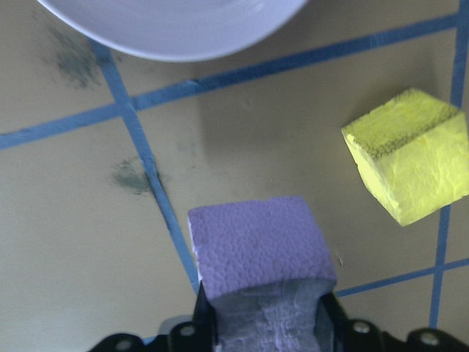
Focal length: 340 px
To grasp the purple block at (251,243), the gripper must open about 2.1 in.
